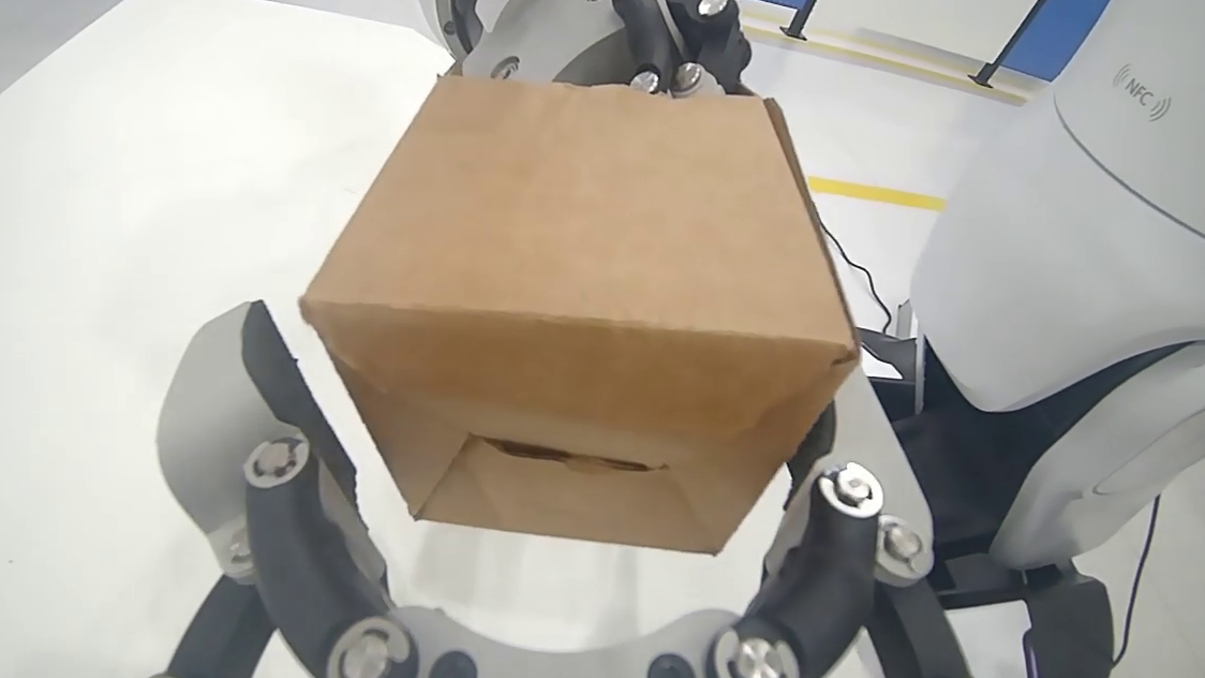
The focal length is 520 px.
* **grip width for the small brown cardboard carton (centimetres):** 8.5
* **the small brown cardboard carton camera distance (centimetres):** 7.9
